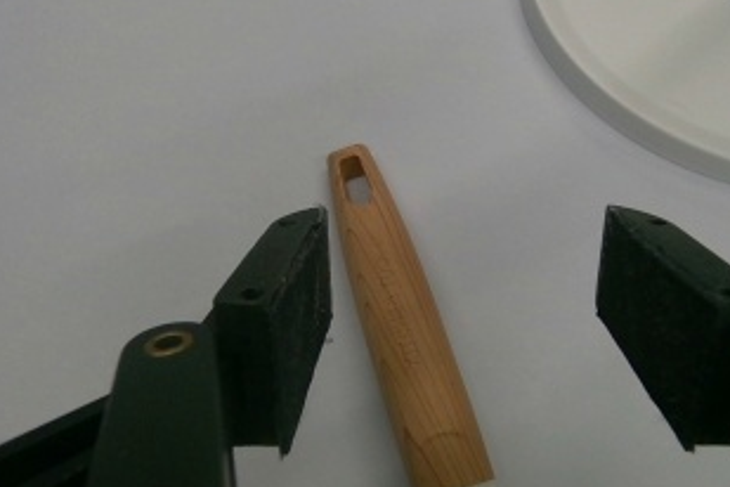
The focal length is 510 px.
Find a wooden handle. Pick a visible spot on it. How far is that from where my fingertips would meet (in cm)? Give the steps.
Where the fingertips would meet: pixel (457, 244), depth ≈ 11.2 cm
Wooden handle: pixel (433, 421), depth ≈ 13.0 cm
Ahead = object depth - fingertip depth = 13.0 - 11.2 = 1.8 cm
Right of the fingertips ≈ -0.4 cm
Down from the fingertips ≈ 4.6 cm
Distance = √(ahead² + right² + down²) = √(1.8² + (-0.4)² + 4.6²) = 5.0 cm
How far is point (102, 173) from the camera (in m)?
0.187
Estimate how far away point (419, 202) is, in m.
0.187
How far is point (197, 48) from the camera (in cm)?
21.8
